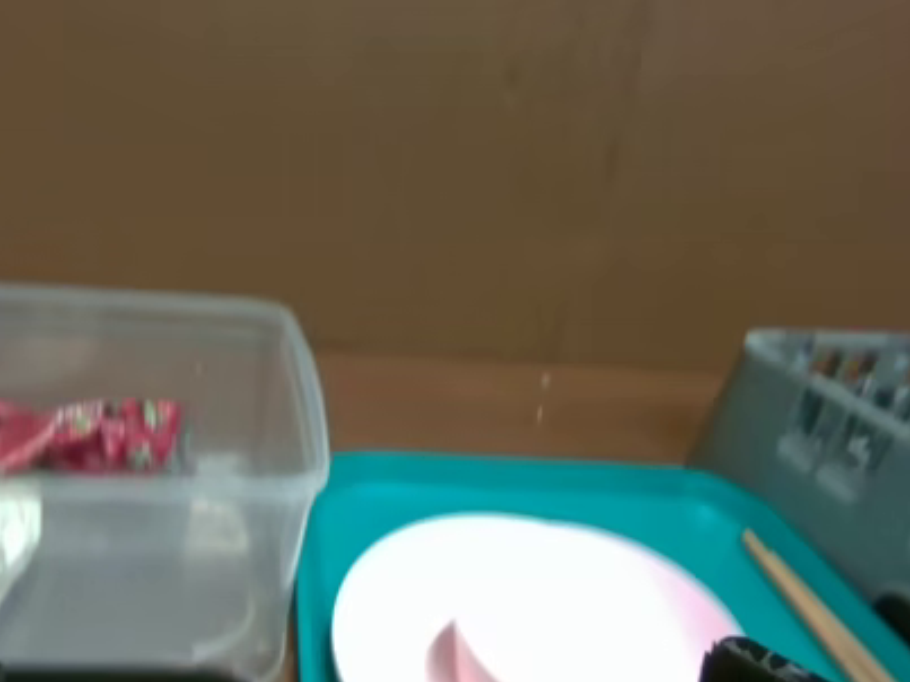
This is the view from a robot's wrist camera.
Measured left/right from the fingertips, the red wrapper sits 12.4 centimeters to the left.
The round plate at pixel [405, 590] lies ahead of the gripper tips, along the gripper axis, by 20.5 centimeters.
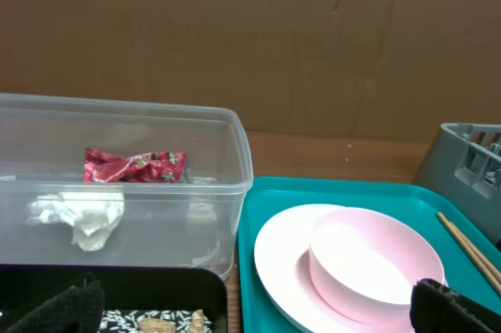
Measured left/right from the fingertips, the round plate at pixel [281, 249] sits 2.3 centimeters to the right.
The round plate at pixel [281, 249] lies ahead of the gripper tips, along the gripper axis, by 19.2 centimeters.
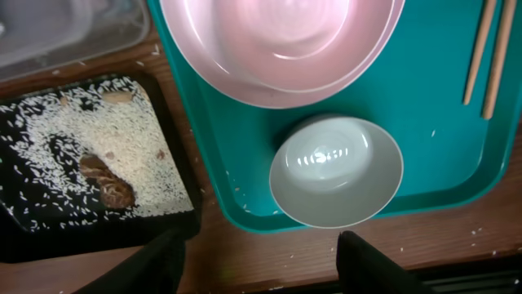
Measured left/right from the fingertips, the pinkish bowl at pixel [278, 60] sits 1.5 centimeters to the right.
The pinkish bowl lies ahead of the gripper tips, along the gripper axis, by 16.8 centimeters.
